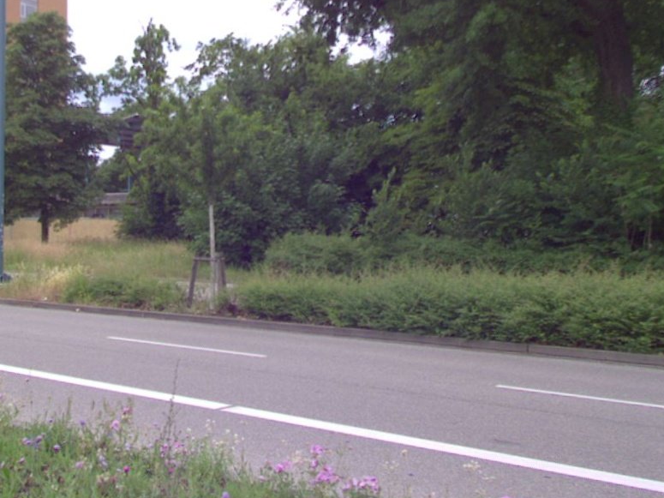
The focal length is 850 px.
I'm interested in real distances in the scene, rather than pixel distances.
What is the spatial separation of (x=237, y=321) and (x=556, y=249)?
25.3ft

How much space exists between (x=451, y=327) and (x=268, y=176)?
15562mm

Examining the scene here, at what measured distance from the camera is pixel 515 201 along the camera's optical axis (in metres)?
20.2

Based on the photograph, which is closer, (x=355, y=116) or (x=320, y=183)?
(x=320, y=183)

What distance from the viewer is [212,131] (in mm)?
15669

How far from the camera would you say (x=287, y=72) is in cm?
3947

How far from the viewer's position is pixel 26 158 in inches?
1511

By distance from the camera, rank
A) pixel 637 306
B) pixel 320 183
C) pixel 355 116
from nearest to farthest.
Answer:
pixel 637 306 < pixel 320 183 < pixel 355 116

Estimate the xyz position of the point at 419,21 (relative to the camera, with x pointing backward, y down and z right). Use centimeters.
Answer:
(-1979, -504, 194)

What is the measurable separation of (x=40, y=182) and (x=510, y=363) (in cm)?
2840

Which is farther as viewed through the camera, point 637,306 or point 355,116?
point 355,116

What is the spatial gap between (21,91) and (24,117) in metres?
4.61

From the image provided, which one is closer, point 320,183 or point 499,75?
point 499,75

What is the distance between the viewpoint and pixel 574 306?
12.3 meters

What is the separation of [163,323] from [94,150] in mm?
25966

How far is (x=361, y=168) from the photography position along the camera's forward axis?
31.9 m

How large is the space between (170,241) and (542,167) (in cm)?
2415

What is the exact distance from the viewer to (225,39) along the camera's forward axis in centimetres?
3370

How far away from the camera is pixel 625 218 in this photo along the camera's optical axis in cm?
1913

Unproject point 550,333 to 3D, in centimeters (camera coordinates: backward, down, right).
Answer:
(-1236, 111, 290)

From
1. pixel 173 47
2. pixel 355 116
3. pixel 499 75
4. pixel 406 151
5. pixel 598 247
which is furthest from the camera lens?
pixel 173 47

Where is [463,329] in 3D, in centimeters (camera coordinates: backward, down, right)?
(-1291, 112, 184)

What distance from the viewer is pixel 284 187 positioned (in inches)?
1092
